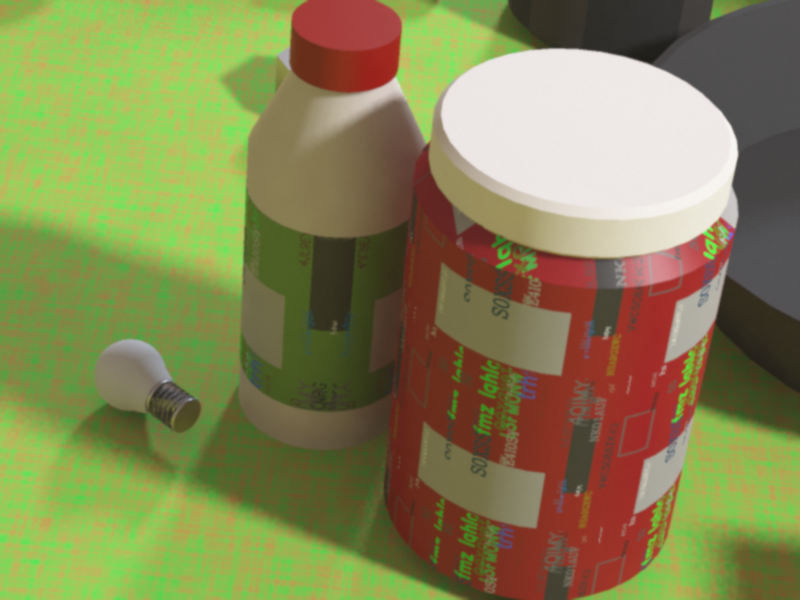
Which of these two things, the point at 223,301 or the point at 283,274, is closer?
the point at 283,274

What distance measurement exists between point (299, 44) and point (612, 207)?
10.7cm

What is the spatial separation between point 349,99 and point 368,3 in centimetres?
2.9

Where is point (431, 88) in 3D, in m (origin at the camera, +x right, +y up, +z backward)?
(0.012, 0.081, -0.771)

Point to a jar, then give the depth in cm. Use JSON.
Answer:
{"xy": [556, 320], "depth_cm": 49.4}

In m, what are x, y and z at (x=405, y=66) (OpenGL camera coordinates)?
(0.002, 0.090, -0.782)

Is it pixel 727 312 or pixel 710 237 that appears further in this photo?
pixel 727 312

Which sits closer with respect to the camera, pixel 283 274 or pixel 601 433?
pixel 601 433

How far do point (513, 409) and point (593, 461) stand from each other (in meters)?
0.027

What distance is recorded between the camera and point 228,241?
0.683 metres

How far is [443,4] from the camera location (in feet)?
2.701

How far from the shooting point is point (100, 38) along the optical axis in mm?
781

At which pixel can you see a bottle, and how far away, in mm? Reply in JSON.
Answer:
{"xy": [328, 231], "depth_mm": 555}

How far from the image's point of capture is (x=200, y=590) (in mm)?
555

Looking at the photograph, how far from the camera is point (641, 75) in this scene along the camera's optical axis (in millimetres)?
529

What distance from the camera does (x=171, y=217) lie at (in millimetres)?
692

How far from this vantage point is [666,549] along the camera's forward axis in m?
0.582

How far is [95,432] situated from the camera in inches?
23.71

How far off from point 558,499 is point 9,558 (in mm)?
154
